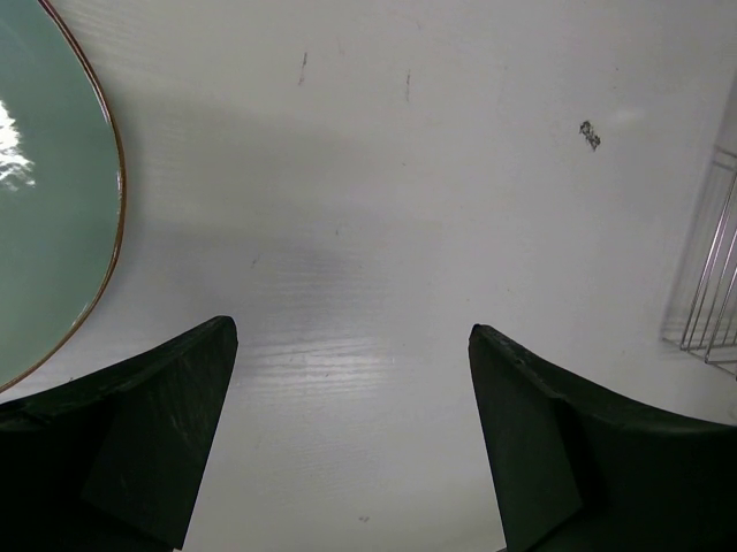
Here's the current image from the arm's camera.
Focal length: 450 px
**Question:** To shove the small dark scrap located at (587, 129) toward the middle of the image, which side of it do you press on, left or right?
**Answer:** right

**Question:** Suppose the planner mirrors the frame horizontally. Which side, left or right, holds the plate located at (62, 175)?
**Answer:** right

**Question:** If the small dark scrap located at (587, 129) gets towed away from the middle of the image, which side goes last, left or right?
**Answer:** left

